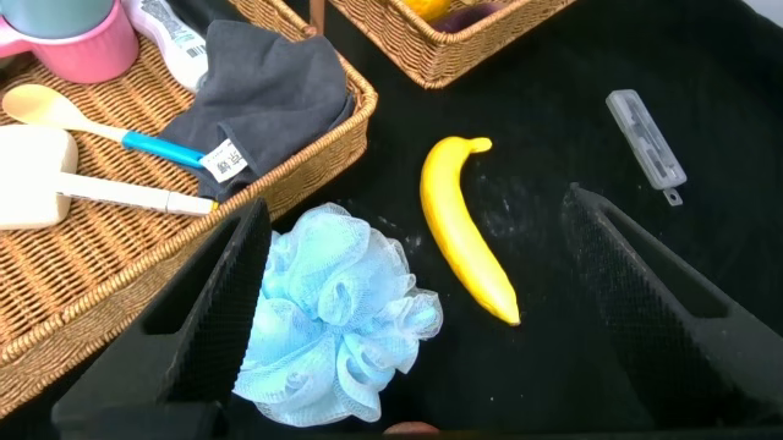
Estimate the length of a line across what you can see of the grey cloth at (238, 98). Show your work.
Actual size ≈ 16.0 cm
Edges: (174, 142), (325, 39)
Apparent size = sqrt((325 - 174)^2 + (142 - 39)^2) = 183 px
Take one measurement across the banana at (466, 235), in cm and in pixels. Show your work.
Actual size ≈ 15.5 cm
Edges: (450, 137), (477, 301)
Apparent size = sqrt((477 - 450)^2 + (301 - 137)^2) = 166 px
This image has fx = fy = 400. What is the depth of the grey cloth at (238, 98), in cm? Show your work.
Distance from the camera = focal length * actual size / apparent size = 400 * 16.0 / 183 = 35.0 cm
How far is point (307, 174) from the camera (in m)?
0.328
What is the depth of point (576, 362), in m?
0.332
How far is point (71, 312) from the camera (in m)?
0.232
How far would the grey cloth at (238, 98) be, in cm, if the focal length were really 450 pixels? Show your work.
Distance from the camera = focal length * actual size / apparent size = 450 * 16.0 / 183 = 39.3 cm
